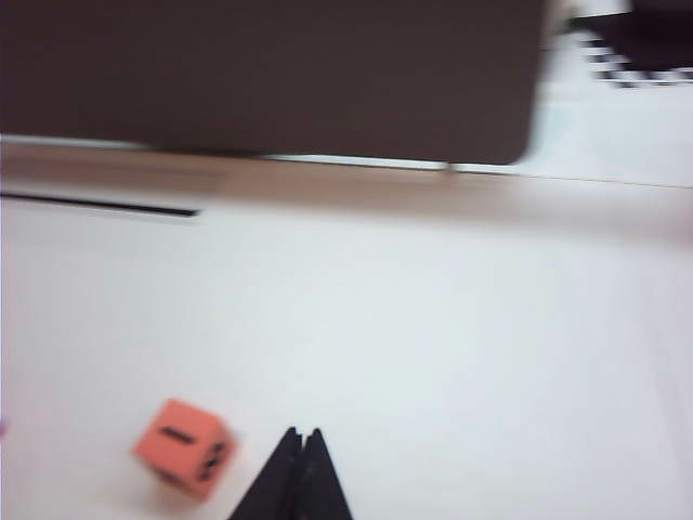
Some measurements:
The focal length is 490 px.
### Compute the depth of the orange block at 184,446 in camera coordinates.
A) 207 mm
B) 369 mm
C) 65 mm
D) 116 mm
B

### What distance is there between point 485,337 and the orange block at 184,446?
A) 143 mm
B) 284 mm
B

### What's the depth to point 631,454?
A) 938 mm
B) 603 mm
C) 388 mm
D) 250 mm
C

